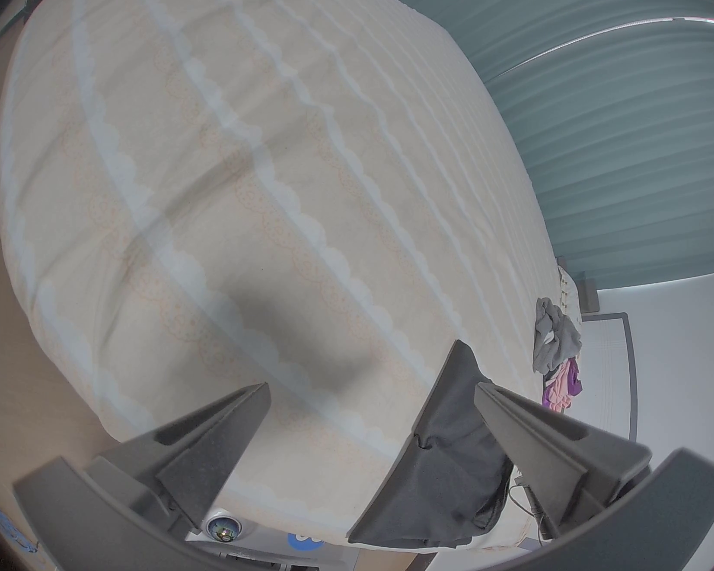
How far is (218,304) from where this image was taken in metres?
0.113

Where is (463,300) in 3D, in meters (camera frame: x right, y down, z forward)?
(0.132, 0.019, 0.259)

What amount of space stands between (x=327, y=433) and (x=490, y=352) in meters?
0.270

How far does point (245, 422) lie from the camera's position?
7.6 cm

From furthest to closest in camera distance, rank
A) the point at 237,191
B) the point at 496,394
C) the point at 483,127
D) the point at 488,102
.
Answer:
the point at 488,102, the point at 483,127, the point at 237,191, the point at 496,394

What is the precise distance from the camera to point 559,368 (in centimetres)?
55.2

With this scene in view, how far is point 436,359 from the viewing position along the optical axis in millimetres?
216

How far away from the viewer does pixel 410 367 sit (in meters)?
0.192

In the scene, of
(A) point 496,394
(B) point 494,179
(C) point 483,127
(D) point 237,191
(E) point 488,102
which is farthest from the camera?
(E) point 488,102

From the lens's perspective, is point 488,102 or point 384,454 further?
point 488,102

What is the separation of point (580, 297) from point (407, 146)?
6.126ft

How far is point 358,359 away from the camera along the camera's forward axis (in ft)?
0.533

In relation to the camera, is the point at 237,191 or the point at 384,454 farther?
the point at 384,454

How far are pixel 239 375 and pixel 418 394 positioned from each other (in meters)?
0.156

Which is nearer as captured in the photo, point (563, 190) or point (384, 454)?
point (384, 454)

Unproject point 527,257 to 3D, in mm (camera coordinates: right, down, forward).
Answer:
(479, -79, 526)

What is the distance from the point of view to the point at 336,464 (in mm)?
138

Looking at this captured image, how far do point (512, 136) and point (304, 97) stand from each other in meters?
1.502

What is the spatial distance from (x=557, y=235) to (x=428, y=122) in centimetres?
162.8

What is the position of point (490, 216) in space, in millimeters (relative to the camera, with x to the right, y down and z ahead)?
(244, -128, 361)

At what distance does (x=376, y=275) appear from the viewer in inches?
7.17

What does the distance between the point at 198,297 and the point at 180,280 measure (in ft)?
0.044

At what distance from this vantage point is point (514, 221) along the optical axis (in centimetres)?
48.2
